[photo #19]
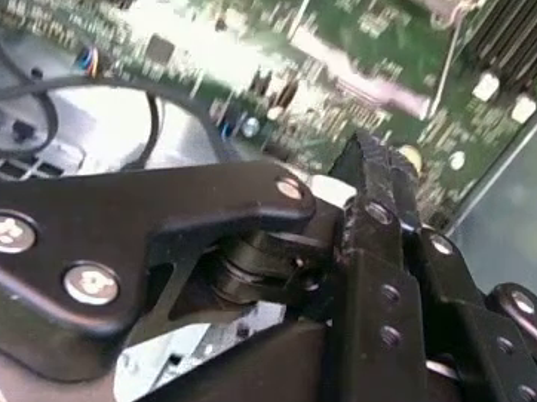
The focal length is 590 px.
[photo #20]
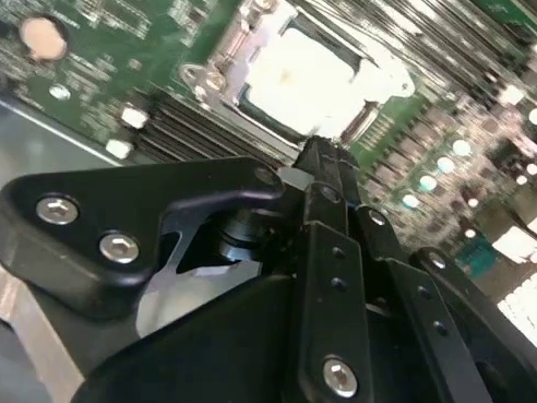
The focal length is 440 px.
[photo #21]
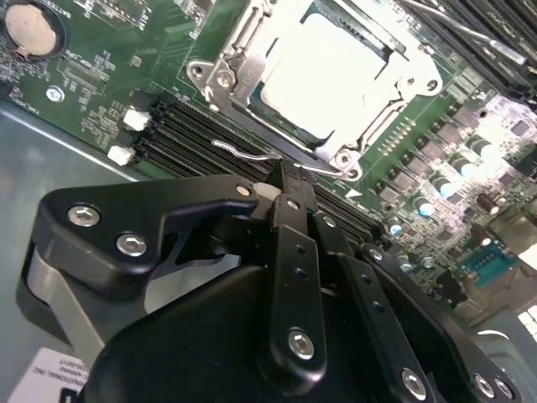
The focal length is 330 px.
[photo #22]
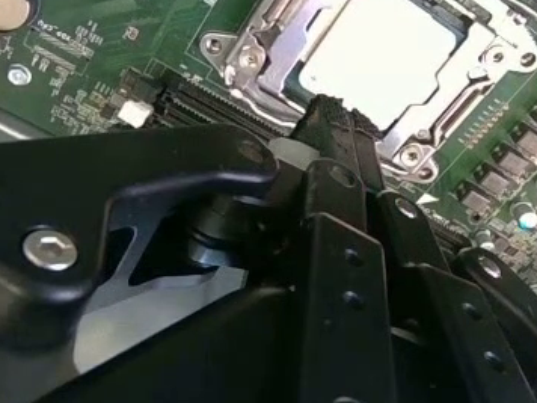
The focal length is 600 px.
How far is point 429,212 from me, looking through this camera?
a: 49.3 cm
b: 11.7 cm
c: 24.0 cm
c: 24.0 cm
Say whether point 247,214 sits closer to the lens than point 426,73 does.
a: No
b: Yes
b: Yes
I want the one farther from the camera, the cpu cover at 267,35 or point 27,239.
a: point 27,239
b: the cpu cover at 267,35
b: the cpu cover at 267,35
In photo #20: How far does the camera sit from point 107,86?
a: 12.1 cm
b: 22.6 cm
b: 22.6 cm
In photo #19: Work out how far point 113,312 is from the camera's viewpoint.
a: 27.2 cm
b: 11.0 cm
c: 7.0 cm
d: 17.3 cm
c: 7.0 cm
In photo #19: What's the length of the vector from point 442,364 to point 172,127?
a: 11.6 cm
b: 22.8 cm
b: 22.8 cm
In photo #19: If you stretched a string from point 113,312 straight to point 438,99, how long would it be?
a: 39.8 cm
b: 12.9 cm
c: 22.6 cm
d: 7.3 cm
c: 22.6 cm
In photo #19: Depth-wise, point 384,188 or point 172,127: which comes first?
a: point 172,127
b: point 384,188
b: point 384,188
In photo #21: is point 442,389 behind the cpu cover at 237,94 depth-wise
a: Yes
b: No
b: No
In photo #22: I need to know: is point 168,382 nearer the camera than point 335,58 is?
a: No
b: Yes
b: Yes
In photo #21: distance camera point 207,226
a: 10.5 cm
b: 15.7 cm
a: 10.5 cm
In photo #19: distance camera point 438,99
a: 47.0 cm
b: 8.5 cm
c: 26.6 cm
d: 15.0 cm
c: 26.6 cm
